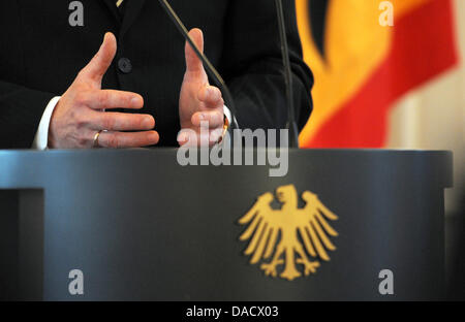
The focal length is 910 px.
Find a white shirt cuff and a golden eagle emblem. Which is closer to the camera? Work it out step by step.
White shirt cuff: pixel (44, 126), depth ≈ 128.4 cm
Golden eagle emblem: pixel (288, 232), depth ≈ 90.6 cm
Comparison: 90.6 < 128.4
Answer: golden eagle emblem
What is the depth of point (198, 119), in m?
1.199
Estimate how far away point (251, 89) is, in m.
1.588
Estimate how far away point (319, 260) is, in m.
0.910
